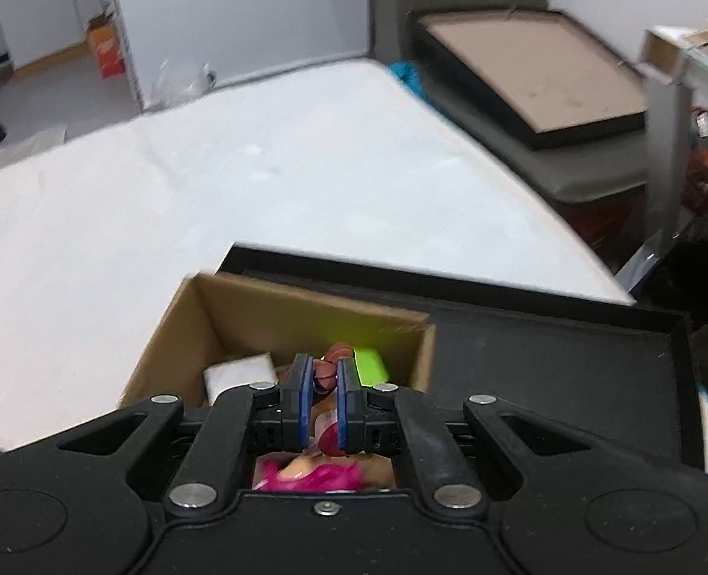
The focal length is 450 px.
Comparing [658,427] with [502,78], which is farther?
[502,78]

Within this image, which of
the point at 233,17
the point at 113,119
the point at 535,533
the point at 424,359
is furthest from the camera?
the point at 113,119

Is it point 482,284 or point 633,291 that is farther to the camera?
point 633,291

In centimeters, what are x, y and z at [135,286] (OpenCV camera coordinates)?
(-20.0, 0.1, 38.1)

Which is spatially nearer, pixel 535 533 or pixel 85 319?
pixel 535 533

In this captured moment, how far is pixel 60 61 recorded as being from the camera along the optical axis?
1904 millimetres

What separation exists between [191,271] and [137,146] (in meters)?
0.264

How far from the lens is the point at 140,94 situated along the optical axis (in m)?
1.318

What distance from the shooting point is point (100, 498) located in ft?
0.168

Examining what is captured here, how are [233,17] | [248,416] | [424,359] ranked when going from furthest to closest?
1. [233,17]
2. [424,359]
3. [248,416]

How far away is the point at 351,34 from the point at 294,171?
1.308m

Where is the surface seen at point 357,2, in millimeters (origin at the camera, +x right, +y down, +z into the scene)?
(26, -1034, 1410)

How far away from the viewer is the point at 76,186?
1.585 ft

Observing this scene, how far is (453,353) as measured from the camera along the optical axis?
0.333 m

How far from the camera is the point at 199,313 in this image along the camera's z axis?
27.4cm

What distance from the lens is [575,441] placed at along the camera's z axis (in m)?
0.073

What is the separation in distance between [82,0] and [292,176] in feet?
7.683

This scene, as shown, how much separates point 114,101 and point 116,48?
13.16 inches

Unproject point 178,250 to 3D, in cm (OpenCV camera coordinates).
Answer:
(-16.8, -3.4, 41.0)

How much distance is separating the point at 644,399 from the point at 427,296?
202 millimetres

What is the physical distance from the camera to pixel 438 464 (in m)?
0.068

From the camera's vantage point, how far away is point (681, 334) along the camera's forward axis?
0.310m

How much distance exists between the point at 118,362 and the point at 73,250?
0.551 feet
